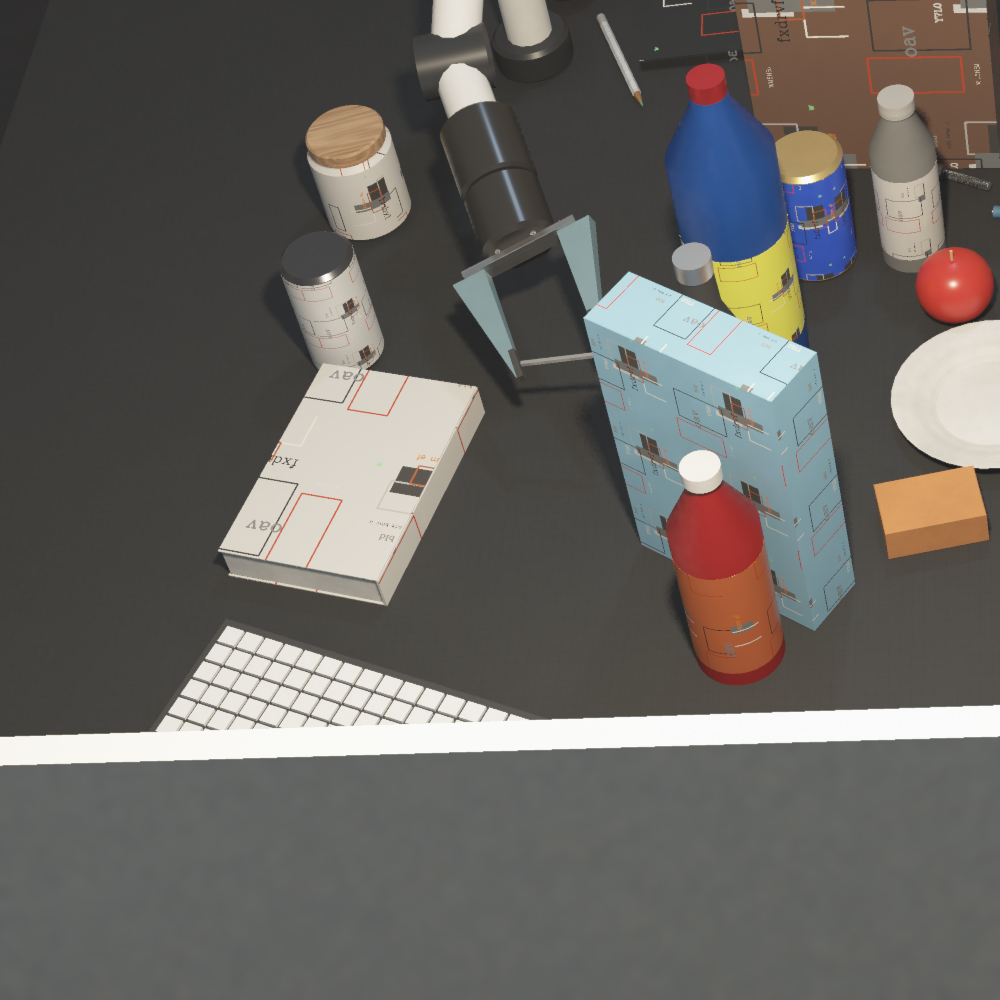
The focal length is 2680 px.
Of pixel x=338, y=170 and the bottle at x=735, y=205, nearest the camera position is the bottle at x=735, y=205.
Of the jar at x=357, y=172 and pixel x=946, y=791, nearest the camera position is pixel x=946, y=791.
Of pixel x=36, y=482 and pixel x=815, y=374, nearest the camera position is pixel x=815, y=374.
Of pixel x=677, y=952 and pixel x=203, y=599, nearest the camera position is pixel x=677, y=952.
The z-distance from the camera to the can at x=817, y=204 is 2.25 m.
